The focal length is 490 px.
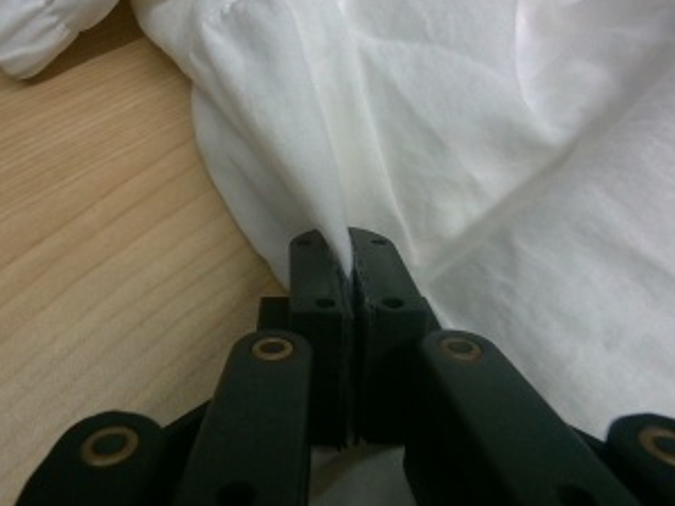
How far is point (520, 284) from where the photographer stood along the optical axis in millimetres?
108

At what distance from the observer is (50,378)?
9.8 centimetres

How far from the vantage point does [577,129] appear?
145 millimetres

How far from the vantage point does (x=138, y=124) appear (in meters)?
0.134

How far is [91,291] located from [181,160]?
42mm

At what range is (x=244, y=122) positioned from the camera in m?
0.109

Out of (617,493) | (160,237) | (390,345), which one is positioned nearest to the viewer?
(617,493)

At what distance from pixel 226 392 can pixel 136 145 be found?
94 millimetres

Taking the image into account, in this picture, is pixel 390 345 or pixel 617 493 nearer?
pixel 617 493

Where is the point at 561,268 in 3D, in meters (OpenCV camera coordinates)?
(0.049, 0.003, 0.112)

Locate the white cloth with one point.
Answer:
(345, 156)

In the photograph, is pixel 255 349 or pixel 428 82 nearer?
pixel 255 349

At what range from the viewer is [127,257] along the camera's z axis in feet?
0.373

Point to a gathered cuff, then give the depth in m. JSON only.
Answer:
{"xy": [25, 23], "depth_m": 0.122}

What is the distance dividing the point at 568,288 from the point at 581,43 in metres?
0.106

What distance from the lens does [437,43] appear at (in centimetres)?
15.1

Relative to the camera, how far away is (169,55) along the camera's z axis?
0.474ft

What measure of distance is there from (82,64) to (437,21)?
0.111 metres

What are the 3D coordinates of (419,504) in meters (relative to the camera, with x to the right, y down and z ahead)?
(0.013, 0.039, 0.077)
